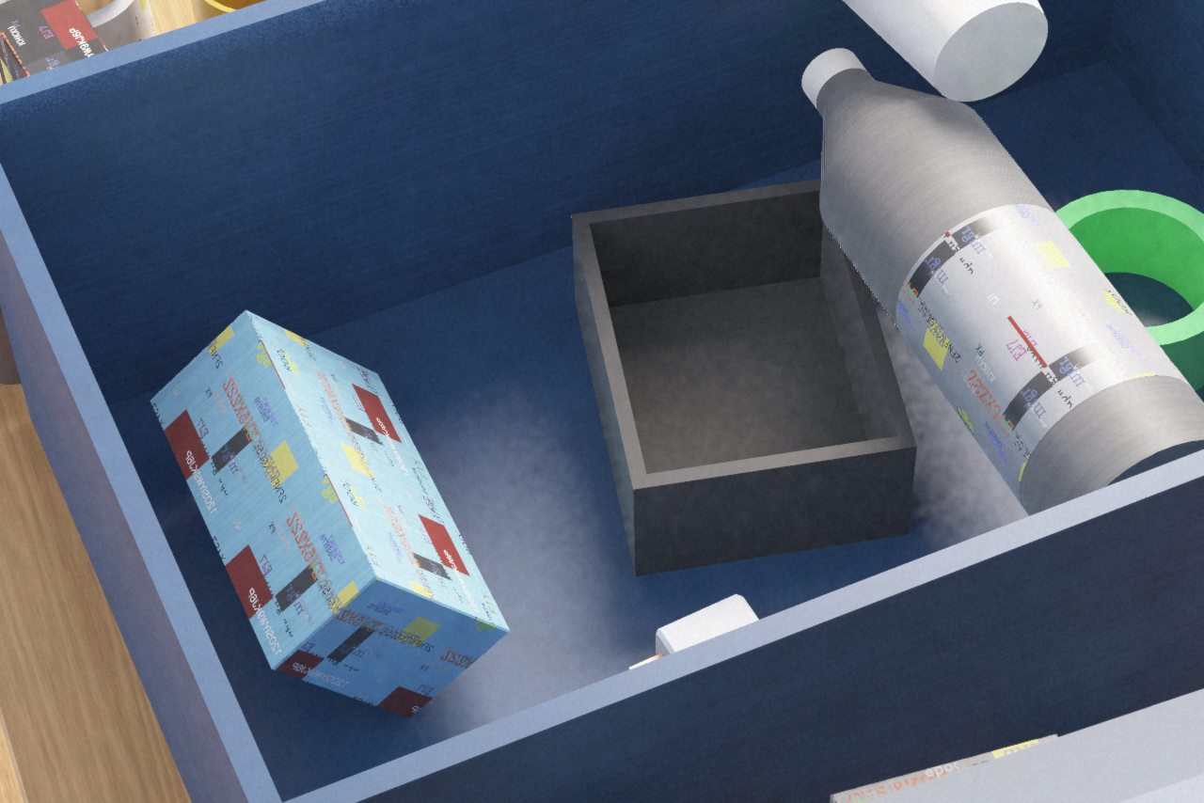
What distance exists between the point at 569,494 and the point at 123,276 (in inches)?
9.13

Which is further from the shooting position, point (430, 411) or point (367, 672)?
point (430, 411)

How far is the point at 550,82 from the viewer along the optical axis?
4.837 ft

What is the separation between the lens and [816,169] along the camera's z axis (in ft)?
5.24

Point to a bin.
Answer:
[739,379]

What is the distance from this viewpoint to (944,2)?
4.610 ft

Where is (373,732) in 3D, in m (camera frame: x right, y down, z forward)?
(-0.102, 0.148, 1.392)

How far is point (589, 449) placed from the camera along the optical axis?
1.49 meters

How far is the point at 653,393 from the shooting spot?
1.50 meters

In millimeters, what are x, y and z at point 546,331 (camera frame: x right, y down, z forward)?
(-27, -35, 1535)

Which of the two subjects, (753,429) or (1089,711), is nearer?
(1089,711)

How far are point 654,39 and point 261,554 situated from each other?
1.062ft

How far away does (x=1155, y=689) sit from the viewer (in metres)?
1.32

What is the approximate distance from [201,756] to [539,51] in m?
0.40

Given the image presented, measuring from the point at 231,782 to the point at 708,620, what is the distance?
0.31 m

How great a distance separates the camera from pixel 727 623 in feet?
4.58

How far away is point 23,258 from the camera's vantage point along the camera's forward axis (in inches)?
50.52

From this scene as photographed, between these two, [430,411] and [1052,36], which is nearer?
[430,411]

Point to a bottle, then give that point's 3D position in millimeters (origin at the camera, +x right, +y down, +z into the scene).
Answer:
[993,291], at (169, -47, 1346)
